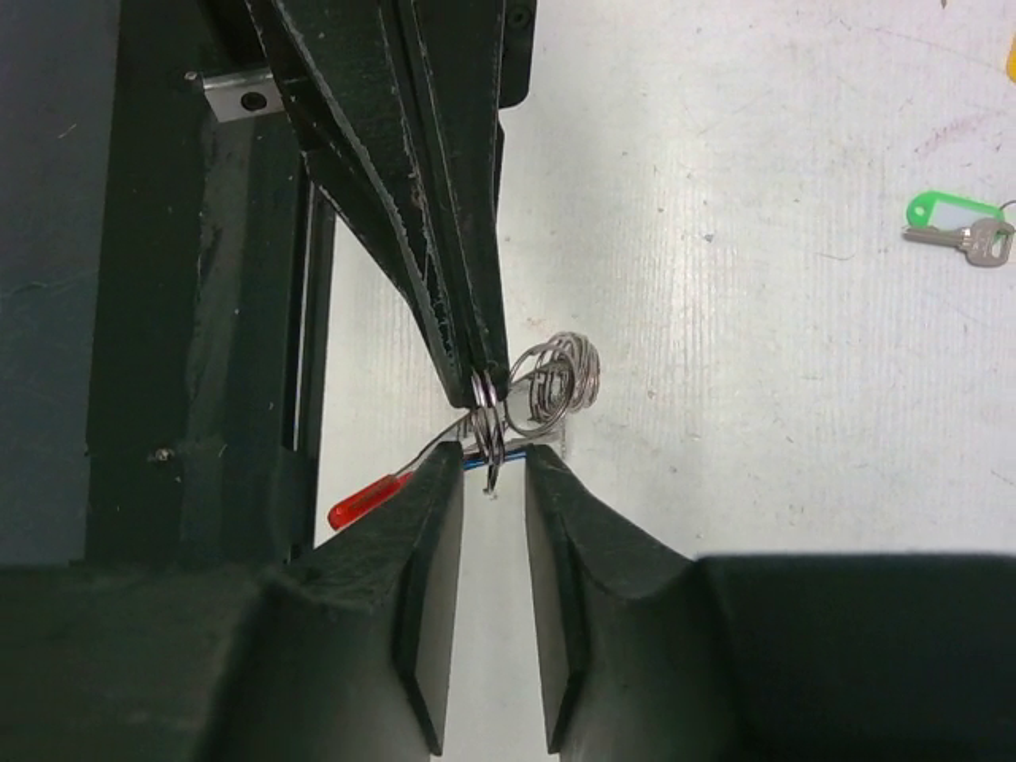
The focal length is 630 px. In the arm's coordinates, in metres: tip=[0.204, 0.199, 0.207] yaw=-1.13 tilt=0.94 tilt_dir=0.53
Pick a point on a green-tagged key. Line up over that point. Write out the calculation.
Green-tagged key: pixel (932, 210)
Where the gripper would land: (492, 457)
Gap right in the picture ≈ 0.212 m
Gap up in the picture ≈ 0.123 m
Picture right, in the arm's axes = (cos(yaw), sin(yaw)) = (cos(-1.13), sin(-1.13)) = (0.427, -0.904)
Picture up, in the arm's axes = (-sin(yaw), cos(yaw)) = (0.904, 0.427)
Move = gap right × picture right + gap up × picture up = 0.212 × (0.427, -0.904) + 0.123 × (0.904, 0.427) = (0.202, -0.139) m
Target = tip + move = (0.204, 0.199) + (0.202, -0.139) = (0.406, 0.060) m
Length of the move = √(0.202² + (-0.139)²) = 0.245 m
Lined up before the move (within 0.02 m)? 0.245 ≥ 0.02, so no
